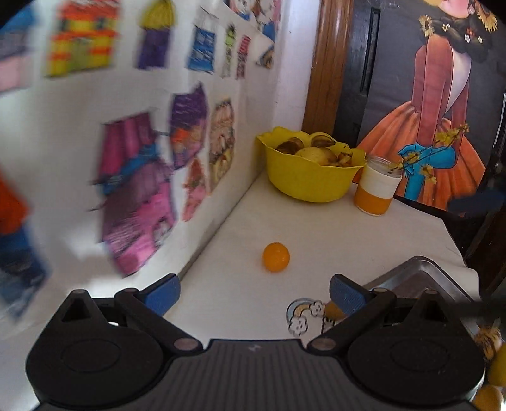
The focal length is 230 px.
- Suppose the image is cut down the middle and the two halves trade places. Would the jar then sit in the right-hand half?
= no
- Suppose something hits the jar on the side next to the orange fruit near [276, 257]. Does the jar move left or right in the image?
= right
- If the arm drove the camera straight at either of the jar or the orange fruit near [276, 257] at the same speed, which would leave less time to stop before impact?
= the orange fruit
